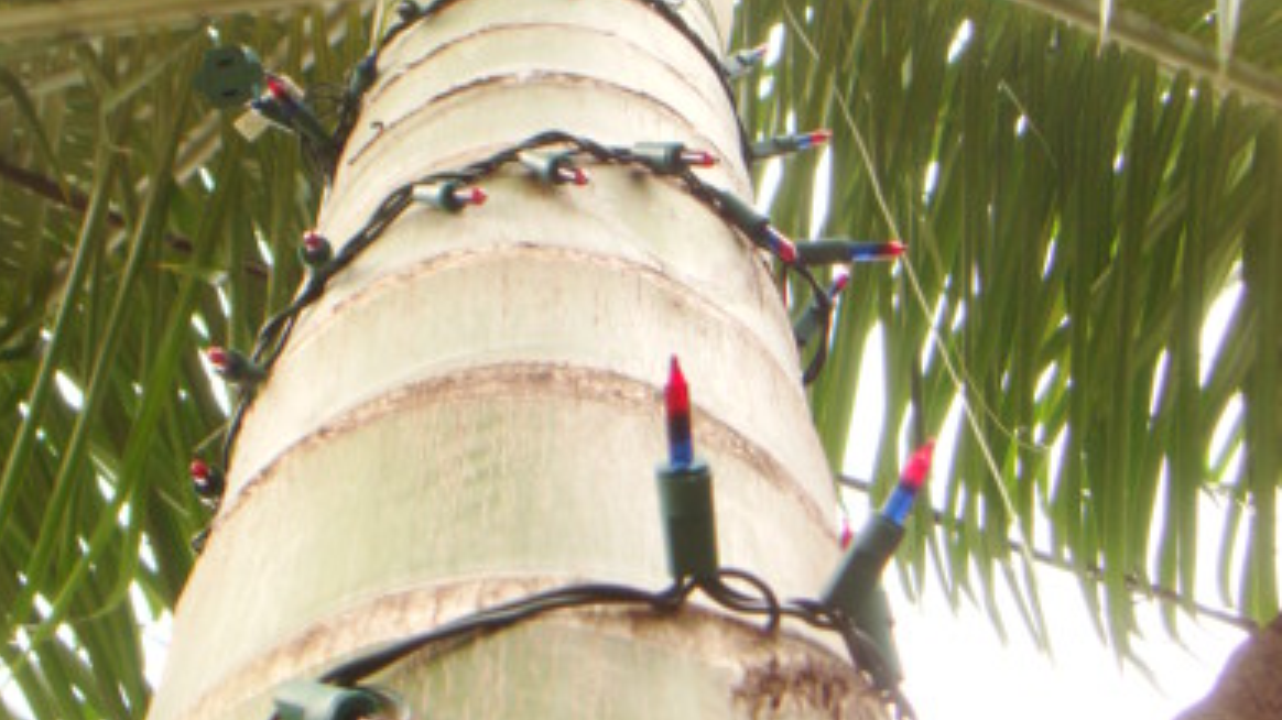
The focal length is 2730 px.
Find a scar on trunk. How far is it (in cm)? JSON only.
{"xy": [804, 688], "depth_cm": 61.4}
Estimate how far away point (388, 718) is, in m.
0.584
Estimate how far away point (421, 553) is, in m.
0.641
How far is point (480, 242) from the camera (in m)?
0.771
